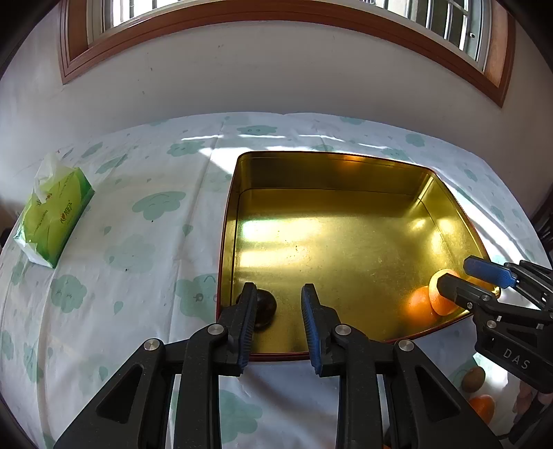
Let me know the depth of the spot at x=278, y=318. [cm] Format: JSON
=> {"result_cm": 14.8}
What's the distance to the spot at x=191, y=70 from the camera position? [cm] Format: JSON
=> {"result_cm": 38.3}
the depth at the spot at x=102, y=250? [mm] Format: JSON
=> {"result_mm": 171}
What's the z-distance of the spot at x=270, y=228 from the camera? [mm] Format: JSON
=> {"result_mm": 199}
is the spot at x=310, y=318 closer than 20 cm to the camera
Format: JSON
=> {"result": true}
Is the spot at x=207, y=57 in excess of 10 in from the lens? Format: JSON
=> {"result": true}
